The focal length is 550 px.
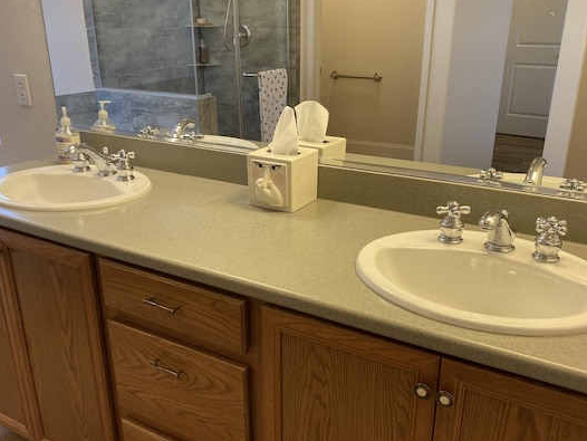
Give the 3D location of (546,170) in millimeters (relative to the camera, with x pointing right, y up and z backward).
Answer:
(616, 122, -1348)

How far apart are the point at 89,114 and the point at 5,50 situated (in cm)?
46

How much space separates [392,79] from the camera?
4.77 ft

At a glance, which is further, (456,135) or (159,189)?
(159,189)

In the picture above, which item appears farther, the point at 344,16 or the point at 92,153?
the point at 92,153

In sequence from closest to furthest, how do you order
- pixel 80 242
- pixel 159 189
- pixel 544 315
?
1. pixel 544 315
2. pixel 80 242
3. pixel 159 189

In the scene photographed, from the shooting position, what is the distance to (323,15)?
5.00ft

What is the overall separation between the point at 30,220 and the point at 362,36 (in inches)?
39.5

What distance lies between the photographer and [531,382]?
86cm

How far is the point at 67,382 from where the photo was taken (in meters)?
1.55

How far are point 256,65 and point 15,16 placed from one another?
42.7 inches

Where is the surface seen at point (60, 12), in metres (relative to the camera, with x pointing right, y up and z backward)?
(-0.88, 0.79, -2.08)

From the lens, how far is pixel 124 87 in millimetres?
2078

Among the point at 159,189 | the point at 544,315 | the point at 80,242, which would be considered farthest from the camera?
the point at 159,189

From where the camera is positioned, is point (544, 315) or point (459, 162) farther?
point (459, 162)

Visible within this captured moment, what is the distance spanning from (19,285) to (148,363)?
49cm

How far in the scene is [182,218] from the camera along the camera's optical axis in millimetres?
1458

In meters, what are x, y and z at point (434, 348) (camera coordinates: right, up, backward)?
(0.24, -0.22, -0.92)

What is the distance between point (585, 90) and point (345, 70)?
0.59 metres

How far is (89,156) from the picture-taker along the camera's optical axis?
189cm

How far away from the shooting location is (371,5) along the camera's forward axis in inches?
56.3

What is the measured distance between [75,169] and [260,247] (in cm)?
90

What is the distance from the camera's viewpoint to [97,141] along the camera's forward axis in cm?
210
